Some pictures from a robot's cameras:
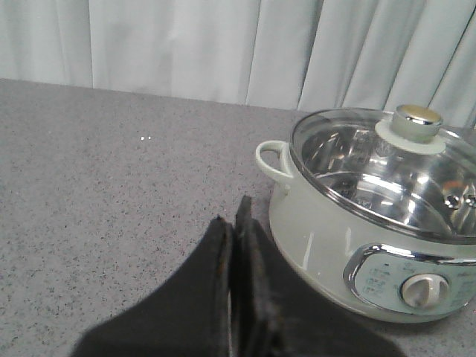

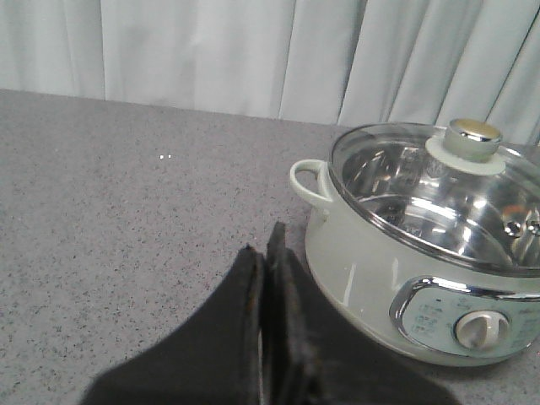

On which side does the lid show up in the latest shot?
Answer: Right.
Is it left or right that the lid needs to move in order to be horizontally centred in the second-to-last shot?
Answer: Left.
